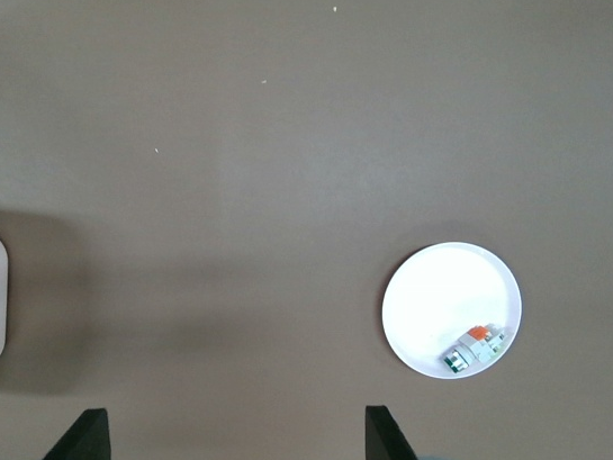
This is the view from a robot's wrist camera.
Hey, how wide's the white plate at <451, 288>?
18.6 cm

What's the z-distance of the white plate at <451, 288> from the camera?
58.5 cm

